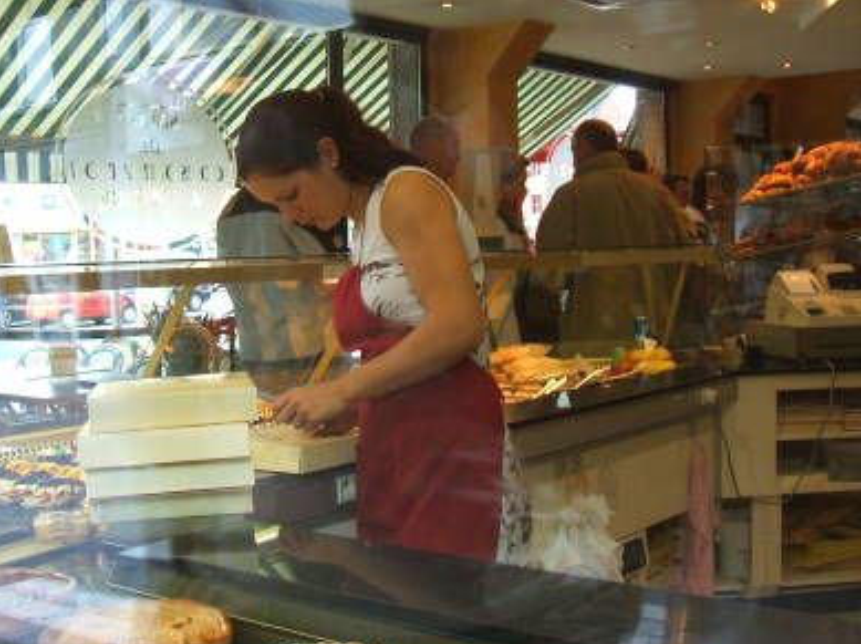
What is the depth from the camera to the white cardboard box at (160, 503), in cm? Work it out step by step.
Edge pixels: (90, 514), (252, 500)
Real size across the view ≈ 19.9 cm
Size in the image = √((252 - 90)² + (514 - 500)²) = 163 px
Focal length ≈ 1140 px
Depth = focal length × real size / size in the image = 1140 × 19.9 / 163 = 139.2 cm
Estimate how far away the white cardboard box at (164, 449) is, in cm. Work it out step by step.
Edge pixels: (77, 449), (250, 443)
Real size across the view ≈ 20.5 cm
Size in the image = √((250 - 77)² + (449 - 443)²) = 173 px
Depth = focal length × real size / size in the image = 1140 × 20.5 / 173 = 135.1 cm
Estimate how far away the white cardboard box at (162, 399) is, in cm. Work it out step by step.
Edge pixels: (87, 407), (258, 396)
Real size across the view ≈ 20.3 cm
Size in the image = √((258 - 87)² + (407 - 396)²) = 171 px
Depth = focal length × real size / size in the image = 1140 × 20.3 / 171 = 135.3 cm
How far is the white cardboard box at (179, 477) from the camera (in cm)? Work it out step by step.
Edge pixels: (84, 485), (254, 473)
Real size across the view ≈ 20.4 cm
Size in the image = √((254 - 84)² + (485 - 473)²) = 170 px
Depth = focal length × real size / size in the image = 1140 × 20.4 / 170 = 136.8 cm
